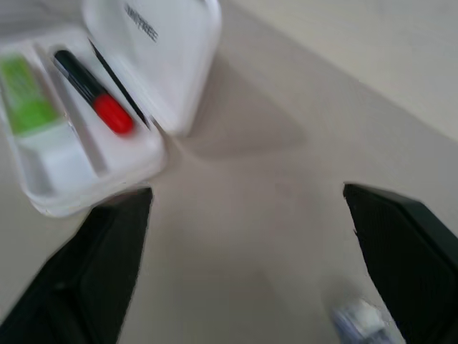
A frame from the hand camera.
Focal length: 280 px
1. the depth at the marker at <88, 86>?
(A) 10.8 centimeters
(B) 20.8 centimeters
B
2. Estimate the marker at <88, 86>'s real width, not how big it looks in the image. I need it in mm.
16 millimeters
